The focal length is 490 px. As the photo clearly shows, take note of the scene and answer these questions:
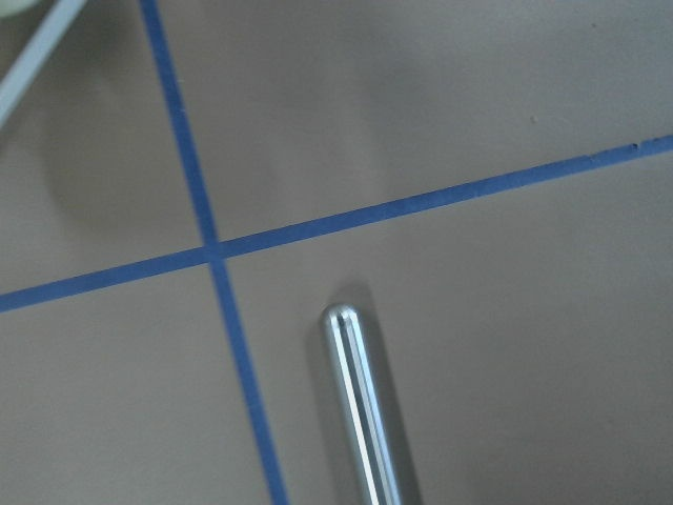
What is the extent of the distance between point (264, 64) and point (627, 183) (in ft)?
0.759

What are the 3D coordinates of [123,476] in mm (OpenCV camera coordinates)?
(-122, 126, 279)

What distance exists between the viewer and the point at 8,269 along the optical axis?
27.6 centimetres

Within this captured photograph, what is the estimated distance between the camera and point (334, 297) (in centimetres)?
28.7

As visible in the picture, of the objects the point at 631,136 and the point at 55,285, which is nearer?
the point at 55,285

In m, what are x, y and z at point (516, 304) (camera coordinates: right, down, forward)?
(0.108, 0.030, 0.295)

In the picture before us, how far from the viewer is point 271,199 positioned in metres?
0.286

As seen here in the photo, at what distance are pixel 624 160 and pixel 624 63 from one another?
0.197 ft

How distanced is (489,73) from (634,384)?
8.25 inches

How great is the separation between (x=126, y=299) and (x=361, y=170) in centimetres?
15.5

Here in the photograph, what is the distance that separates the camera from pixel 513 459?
293 mm

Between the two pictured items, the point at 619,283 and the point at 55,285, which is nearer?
the point at 55,285

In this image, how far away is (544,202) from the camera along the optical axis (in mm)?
297

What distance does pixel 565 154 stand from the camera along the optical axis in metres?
0.298

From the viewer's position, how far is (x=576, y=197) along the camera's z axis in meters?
0.298

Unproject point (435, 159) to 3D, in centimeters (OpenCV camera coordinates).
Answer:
(5.9, -5.7, 29.3)

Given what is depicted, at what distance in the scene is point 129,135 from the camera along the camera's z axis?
0.282 metres

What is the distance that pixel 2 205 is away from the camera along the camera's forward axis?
277 millimetres

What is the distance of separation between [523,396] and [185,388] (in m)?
0.200

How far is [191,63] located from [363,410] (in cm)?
22.2
